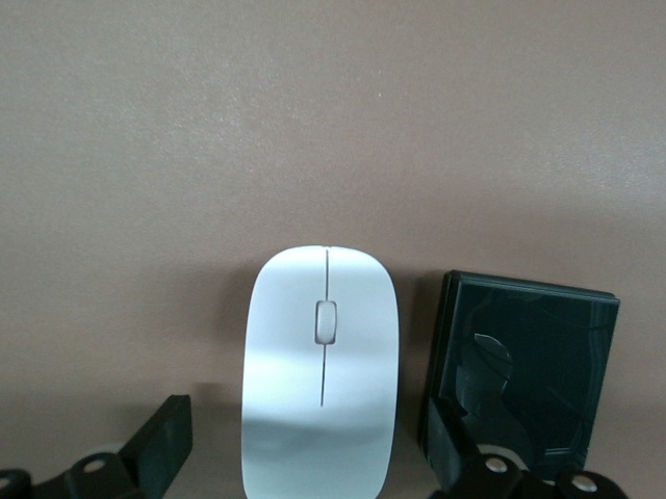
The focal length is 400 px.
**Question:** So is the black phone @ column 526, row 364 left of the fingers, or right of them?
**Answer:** right

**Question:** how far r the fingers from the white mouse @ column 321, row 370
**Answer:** 2.4 cm

